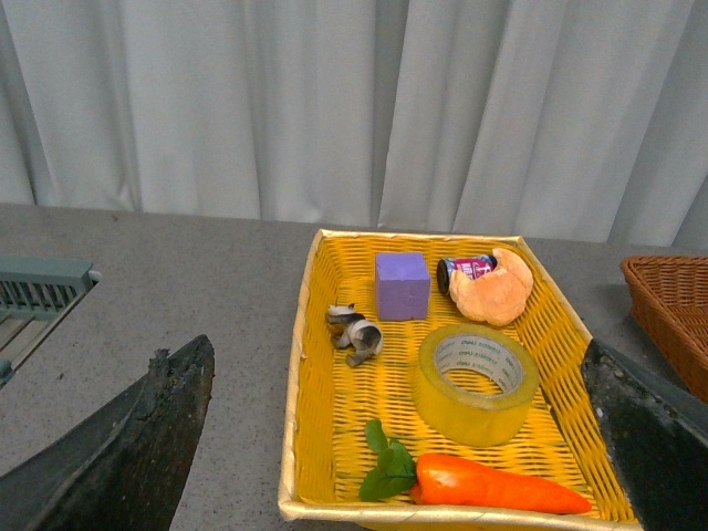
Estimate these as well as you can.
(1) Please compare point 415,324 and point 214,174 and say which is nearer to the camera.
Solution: Point 415,324.
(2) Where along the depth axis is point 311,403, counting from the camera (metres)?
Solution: 0.369m.
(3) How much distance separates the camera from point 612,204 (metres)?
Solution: 0.708m.
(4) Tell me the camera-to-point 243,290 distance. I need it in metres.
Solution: 0.576m.
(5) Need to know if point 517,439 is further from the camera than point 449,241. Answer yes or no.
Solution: No.
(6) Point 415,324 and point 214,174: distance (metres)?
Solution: 0.406m.
